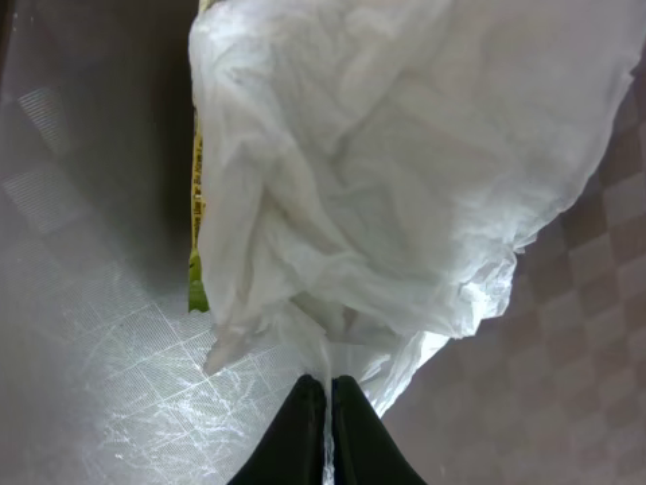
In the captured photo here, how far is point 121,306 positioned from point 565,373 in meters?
0.128

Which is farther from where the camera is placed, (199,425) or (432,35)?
(199,425)

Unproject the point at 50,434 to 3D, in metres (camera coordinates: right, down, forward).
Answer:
(-0.068, 0.048, 0.108)

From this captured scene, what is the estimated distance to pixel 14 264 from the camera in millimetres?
93

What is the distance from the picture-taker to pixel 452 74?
0.078 m

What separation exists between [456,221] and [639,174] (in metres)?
0.067

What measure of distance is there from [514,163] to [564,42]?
0.076 feet

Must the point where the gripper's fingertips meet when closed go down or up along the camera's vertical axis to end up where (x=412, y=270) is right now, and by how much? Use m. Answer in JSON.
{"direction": "up", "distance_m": 0.029}

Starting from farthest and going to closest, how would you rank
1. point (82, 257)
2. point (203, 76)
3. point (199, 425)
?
1. point (199, 425)
2. point (82, 257)
3. point (203, 76)

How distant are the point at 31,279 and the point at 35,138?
0.031 meters

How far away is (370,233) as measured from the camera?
0.270ft

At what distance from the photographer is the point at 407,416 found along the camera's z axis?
0.418 ft

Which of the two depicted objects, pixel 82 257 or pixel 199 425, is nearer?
pixel 82 257

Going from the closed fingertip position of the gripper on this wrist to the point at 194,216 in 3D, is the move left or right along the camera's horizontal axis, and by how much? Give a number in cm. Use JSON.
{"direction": "left", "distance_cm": 2.5}

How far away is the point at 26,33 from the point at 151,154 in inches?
1.17

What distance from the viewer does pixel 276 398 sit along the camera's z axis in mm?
117

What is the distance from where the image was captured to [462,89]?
0.259ft

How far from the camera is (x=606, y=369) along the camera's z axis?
13.6 centimetres

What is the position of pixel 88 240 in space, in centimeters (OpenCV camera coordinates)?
(-5.1, 0.0, 9.4)

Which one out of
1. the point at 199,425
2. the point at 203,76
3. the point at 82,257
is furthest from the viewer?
the point at 199,425

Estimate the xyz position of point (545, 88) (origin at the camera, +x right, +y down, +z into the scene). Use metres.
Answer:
(0.041, -0.029, 0.080)

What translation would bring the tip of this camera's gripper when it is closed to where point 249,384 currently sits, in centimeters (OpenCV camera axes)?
(-1.8, 0.3, 1.9)

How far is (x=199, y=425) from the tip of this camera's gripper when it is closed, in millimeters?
40

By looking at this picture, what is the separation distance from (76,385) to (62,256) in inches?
1.33

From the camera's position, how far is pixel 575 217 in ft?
0.376

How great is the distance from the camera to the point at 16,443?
0.108m

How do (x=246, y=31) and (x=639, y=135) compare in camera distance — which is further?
(x=639, y=135)
